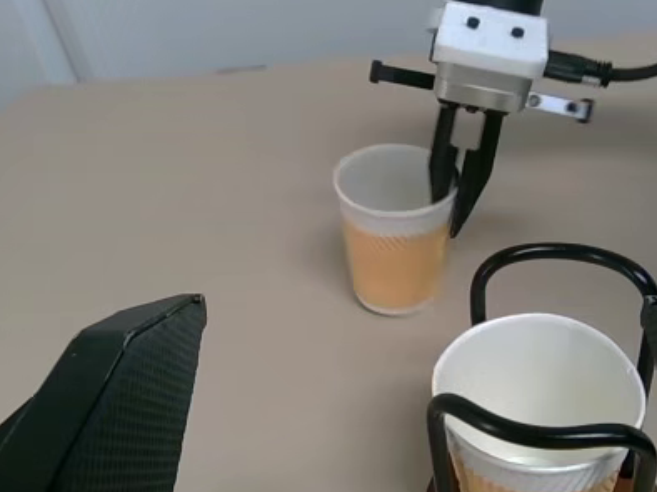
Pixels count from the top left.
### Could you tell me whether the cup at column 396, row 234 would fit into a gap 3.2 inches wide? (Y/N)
Y

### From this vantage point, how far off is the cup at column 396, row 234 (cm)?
About 35 centimeters from the camera.

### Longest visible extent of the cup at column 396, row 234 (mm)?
I make the cup at column 396, row 234 about 99 millimeters.

